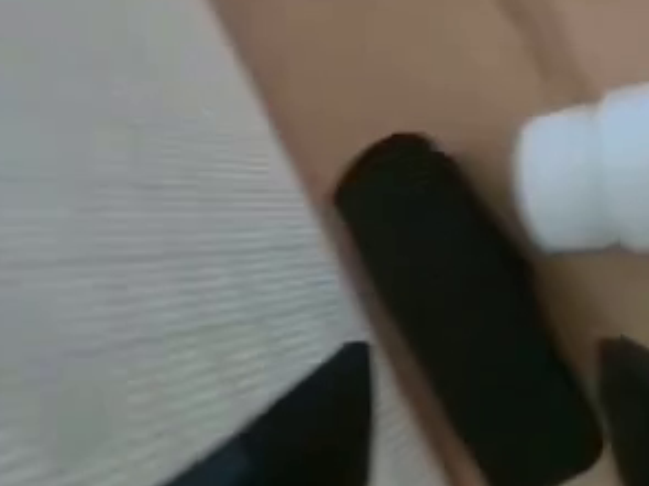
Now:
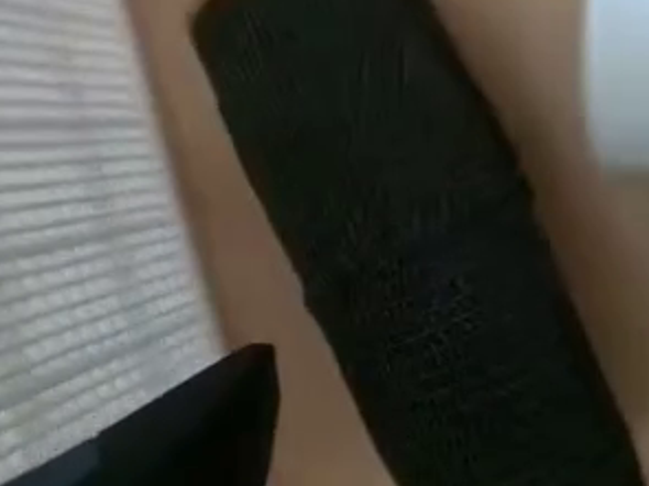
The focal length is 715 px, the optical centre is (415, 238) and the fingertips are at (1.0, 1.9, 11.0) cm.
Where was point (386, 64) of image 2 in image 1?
[428, 209]
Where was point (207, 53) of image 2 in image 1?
[345, 215]
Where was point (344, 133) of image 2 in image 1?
[413, 250]
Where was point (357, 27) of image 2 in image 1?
[413, 190]
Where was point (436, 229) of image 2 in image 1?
[472, 298]
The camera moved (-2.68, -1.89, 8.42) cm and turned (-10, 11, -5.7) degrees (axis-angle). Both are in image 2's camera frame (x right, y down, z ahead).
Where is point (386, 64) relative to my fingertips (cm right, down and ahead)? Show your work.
Same point in image 1: (428, 209)
Lens distortion: small
Corrected for the turn = (428, 209) rotated by (10, -11, 5.7) degrees = (297, 75)
Parallax in x = 297 - 386 = -89 px
Pixels from centre = 297 - 415 = -118 px
Depth = (focal length · move right - pixels from centre · move ahead) / parallax = (715 · (-2.68) - (-118) · 8.42) / (-89) = (-1916.2 - (-993.56)) / (-89) = -922.64 / (-89) = 10.4 cm
Right of the camera = (x - centre x) · depth / focal length = (386 - 415) · 10.4 / 715 = -0.4 cm
Down from the camera = (y - centre y) · depth / focal length = (64 - 238) · 10.4 / 715 = -2.5 cm
From the fingertips = (right, down, depth) - fingertips = (-0.4, -2.5, 10.4) - (1.0, 1.9, 11.0) = (-1.4, -4.4, -0.6) cm
Between the fingers? no
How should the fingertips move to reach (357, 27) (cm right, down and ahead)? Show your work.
Same point in image 1: (413, 190)
Lens distortion: small
Corrected for the turn = (413, 190) rotated by (10, -11, 5.7) degrees = (283, 52)
Parallax in x = 283 - 357 = -74 px
Pixels from centre = 283 - 415 = -132 px
Depth = (focal length · move right - pixels from centre · move ahead) / parallax = (715 · (-2.68) - (-132) · 8.42) / (-74) = (-1916.2 - (-1111.44)) / (-74) = -804.76 / (-74) = 10.9 cm
Right of the camera = (x - centre x) · depth / focal length = (357 - 415) · 10.9 / 715 = -0.9 cm
Down from the camera = (y - centre y) · depth / focal length = (27 - 238) · 10.9 / 715 = -3.2 cm
From the fingertips = (right, down, depth) - fingertips = (-0.9, -3.2, 10.9) - (1.0, 1.9, 11.0) = (-1.9, -5.1, -0.1) cm
Between the fingers? no
